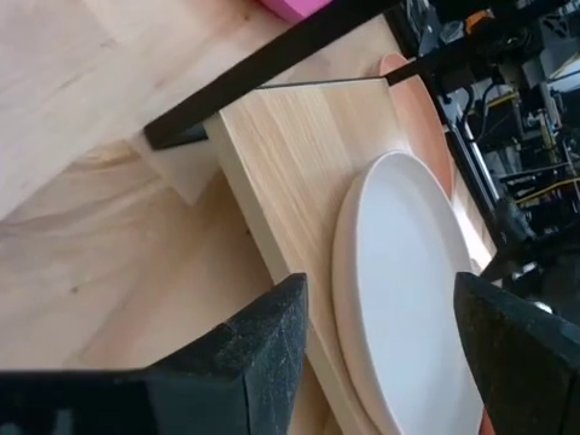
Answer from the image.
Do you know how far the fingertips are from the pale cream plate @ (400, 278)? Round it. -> 14 centimetres
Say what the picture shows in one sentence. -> The picture shows a close-up view from a gripper of a white plate on a light wooden board, with cables and equipment in the background.
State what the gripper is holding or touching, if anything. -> The gripper's dark fingers are on either side of the white plate, but it isn't clear whether they are touching it.
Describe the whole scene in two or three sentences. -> A white plate sits on a light wooden board with a black frame bar near its top, and an orange plate-like object is partly visible behind it. Pale wood-grain surfaces fill the left side, with a bit of something pink at the top edge. Dark gripper fingers show at the bottom, and cables and dark equipment clutter the right side.
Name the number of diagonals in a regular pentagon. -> A regular pentagon has five diagonals.
